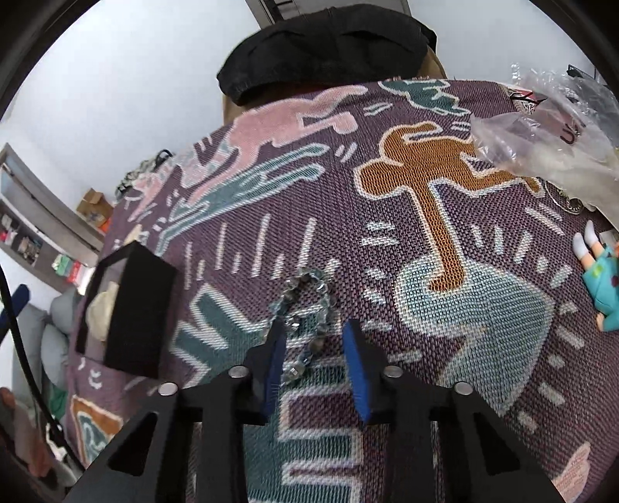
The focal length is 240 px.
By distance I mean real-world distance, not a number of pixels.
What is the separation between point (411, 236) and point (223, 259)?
0.156 metres

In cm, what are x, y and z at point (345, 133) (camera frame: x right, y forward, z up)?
(3.6, 24.1, 15.2)

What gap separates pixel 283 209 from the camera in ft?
0.687

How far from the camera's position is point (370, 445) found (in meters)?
0.101

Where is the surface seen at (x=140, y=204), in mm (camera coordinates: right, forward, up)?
(-336, 363, 120)

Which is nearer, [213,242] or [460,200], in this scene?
[460,200]

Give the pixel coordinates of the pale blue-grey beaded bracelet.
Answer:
(305, 309)

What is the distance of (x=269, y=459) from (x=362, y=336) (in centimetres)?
10.2

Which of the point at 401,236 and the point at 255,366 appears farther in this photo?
the point at 401,236

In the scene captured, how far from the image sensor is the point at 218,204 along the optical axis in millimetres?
250

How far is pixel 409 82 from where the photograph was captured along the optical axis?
0.800 feet

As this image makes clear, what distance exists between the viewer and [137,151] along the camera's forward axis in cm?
137.6

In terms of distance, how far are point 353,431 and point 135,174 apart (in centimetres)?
206.1

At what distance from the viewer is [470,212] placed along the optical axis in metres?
0.147

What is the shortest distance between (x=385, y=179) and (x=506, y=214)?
0.348 ft

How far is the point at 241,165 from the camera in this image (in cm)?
27.8

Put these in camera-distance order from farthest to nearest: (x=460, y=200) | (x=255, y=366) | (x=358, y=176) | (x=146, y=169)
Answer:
(x=146, y=169) > (x=358, y=176) > (x=460, y=200) > (x=255, y=366)

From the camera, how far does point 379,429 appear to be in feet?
0.343
